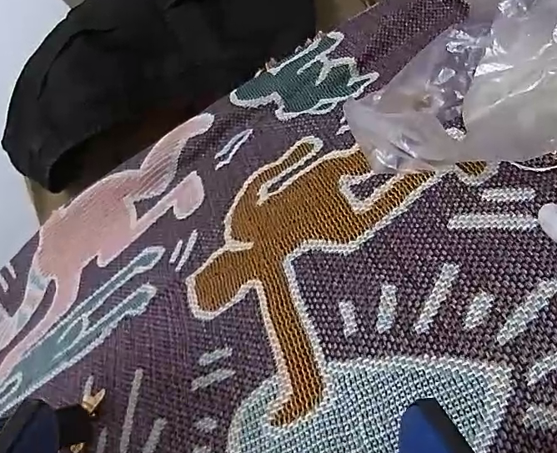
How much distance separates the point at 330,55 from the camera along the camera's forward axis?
0.390 metres

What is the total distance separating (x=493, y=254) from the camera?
192mm

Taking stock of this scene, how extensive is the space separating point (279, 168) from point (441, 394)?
0.661 feet

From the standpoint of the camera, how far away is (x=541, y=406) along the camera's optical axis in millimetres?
140

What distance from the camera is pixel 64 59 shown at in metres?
0.599

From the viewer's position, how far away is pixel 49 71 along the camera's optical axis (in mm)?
609

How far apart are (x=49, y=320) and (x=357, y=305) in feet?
0.920

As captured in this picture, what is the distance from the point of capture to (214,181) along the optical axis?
1.237 feet

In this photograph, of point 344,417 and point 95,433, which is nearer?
point 344,417

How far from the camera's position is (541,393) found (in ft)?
0.469

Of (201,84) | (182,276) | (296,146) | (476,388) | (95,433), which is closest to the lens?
(476,388)

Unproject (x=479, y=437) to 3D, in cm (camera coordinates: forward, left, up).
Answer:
(14.5, -6.5, -6.5)

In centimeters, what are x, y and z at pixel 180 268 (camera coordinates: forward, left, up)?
(31.6, 6.1, -2.6)

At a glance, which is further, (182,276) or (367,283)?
(182,276)

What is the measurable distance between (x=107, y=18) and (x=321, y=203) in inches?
18.65

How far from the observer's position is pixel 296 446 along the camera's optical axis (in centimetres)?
18.2

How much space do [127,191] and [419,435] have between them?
14.94 inches

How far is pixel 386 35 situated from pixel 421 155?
19.5 cm

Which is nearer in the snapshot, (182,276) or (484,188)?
(484,188)

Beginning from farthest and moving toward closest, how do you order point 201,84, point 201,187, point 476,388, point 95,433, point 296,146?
point 201,84, point 201,187, point 296,146, point 95,433, point 476,388

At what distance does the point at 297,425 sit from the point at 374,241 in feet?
0.303

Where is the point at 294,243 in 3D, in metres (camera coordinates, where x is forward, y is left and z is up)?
(0.267, -0.008, -0.009)

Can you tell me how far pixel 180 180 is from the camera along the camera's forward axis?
0.415 meters
